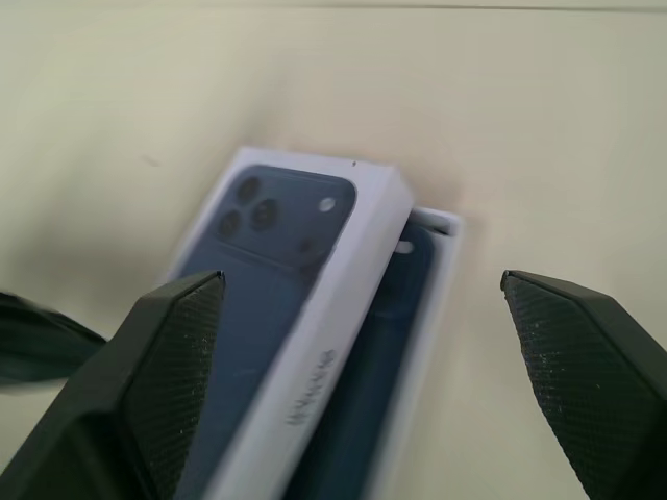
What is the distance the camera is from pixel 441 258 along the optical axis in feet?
0.55

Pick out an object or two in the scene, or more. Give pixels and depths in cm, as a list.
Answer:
- white box [442,245]: 17.1 cm
- lid [314,311]: 14.5 cm

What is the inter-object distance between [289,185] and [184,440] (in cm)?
12.7

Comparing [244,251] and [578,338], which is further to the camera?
[244,251]

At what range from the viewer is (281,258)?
16.5cm

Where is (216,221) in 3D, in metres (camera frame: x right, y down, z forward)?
(-0.054, -0.014, 0.199)

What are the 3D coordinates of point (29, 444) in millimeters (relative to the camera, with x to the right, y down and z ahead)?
(-40, 26, 54)

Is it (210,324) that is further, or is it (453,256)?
(453,256)

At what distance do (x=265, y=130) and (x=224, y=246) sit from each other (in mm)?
94

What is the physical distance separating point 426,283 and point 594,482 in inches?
3.94

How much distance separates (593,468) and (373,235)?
4.03 inches

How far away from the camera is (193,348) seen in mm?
79

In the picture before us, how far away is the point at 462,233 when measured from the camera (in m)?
0.18

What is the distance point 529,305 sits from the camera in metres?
0.09

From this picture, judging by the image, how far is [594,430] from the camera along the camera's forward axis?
68mm

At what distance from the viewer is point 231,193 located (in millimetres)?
201

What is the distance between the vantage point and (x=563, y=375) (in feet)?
0.25
